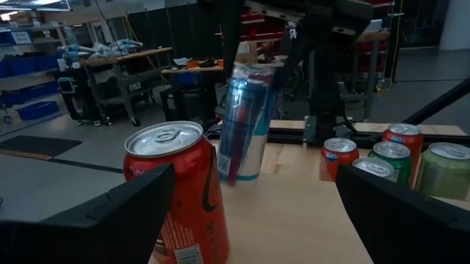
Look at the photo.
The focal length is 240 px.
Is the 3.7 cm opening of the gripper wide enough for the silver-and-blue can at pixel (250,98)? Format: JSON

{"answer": false}

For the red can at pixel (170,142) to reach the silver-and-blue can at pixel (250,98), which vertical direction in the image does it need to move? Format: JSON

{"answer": "up"}

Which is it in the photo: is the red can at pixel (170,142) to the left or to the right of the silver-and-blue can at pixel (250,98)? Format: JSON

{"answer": "left"}

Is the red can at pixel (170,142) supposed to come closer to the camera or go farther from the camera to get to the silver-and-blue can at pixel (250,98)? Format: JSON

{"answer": "farther"}

